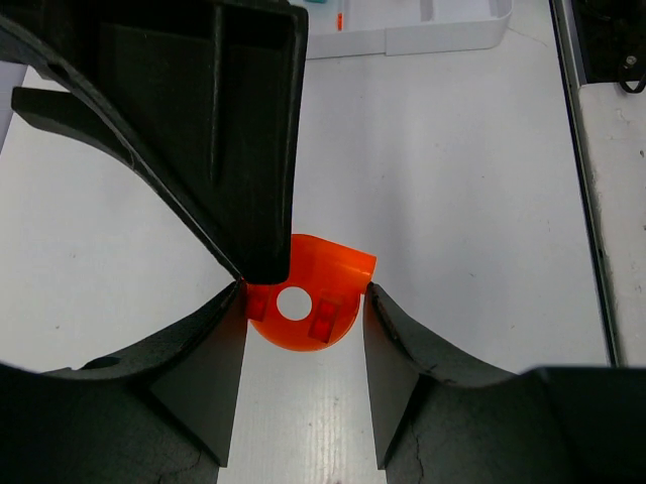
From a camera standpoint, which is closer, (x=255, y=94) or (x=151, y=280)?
(x=255, y=94)

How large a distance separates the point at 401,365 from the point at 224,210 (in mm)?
66

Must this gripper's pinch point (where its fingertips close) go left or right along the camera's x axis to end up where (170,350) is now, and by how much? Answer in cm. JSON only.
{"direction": "left", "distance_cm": 2.6}

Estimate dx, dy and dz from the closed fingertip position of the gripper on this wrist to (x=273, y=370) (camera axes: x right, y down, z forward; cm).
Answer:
(-4.1, 10.5, 23.3)

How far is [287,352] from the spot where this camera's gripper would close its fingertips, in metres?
0.253

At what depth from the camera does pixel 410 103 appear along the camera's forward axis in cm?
44.5

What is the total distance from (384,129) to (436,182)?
8.5 cm

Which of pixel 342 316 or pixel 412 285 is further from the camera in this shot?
pixel 412 285

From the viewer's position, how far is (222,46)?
108 mm

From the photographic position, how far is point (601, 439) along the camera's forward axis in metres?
0.031

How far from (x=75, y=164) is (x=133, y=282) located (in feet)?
0.604

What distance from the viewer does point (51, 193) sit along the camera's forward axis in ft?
1.581

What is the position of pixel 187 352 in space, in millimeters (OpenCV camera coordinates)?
(-28, 23, 82)

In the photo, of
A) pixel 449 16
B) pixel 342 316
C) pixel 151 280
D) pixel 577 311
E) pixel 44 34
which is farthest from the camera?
pixel 449 16

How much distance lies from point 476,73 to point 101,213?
0.464 m

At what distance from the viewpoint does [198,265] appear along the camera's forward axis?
0.425 metres

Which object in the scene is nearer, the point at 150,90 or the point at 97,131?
the point at 150,90

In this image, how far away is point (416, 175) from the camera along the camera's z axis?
0.419 metres

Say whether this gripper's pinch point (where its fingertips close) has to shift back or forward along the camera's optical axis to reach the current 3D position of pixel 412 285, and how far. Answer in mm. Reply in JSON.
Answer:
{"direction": "forward", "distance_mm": 237}

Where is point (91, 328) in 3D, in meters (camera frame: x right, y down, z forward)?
(-0.249, 0.090, 0.423)

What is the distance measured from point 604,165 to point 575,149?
31 millimetres

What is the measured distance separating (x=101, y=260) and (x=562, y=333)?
1.578 feet

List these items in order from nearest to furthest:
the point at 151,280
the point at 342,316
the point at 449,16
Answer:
the point at 342,316
the point at 151,280
the point at 449,16

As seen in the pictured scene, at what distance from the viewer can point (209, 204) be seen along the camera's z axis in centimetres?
11.5

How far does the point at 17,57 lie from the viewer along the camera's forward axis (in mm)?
101

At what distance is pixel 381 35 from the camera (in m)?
0.442

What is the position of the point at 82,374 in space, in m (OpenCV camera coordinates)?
(-0.039, 0.021, 0.064)
